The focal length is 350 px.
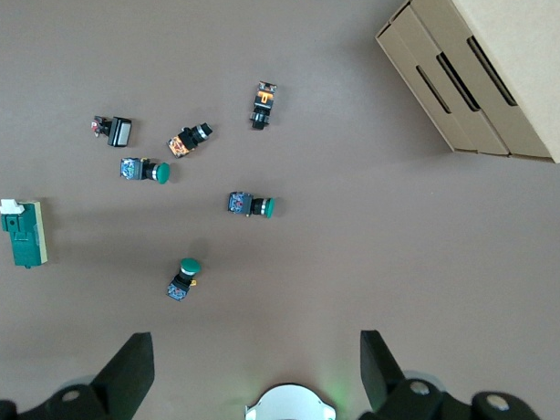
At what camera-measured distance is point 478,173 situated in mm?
631

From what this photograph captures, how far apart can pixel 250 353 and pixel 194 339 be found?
118 mm

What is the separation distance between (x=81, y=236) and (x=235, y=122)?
0.37 metres

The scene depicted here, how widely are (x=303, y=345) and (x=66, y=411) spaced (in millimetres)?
665

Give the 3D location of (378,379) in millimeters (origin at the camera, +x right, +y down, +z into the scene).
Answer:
(34, 58, 120)

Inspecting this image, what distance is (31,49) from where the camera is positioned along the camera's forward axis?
0.61 metres

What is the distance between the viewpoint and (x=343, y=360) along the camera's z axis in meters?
0.72

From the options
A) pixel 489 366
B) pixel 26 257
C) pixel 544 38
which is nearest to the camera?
pixel 544 38

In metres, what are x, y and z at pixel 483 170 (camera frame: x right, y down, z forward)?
(0.366, -0.071, 0.629)

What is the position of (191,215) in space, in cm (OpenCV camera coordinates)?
(-16.7, 0.9, 66.3)

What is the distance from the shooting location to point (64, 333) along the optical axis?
0.73 metres

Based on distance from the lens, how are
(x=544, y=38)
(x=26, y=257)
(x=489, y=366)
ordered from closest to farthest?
(x=544, y=38) < (x=26, y=257) < (x=489, y=366)

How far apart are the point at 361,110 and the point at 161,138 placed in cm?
35.8

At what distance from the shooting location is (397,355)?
2.343 feet

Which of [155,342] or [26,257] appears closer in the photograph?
[26,257]

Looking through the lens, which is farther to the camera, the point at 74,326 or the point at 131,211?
the point at 74,326

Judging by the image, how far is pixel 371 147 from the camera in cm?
62.7

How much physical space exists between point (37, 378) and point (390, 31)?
95.4 cm

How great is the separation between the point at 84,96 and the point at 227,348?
21.67 inches

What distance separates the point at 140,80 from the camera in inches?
24.14

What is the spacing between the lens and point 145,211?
0.66 meters

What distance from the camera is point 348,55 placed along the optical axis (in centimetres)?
59.4
